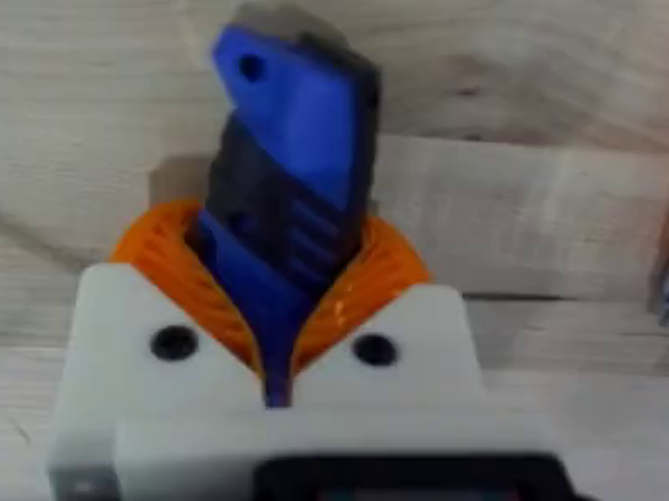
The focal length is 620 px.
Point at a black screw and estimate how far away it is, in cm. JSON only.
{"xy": [175, 341], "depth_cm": 14.0}
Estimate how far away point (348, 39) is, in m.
0.18
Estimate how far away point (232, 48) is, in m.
0.16
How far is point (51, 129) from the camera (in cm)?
18.7
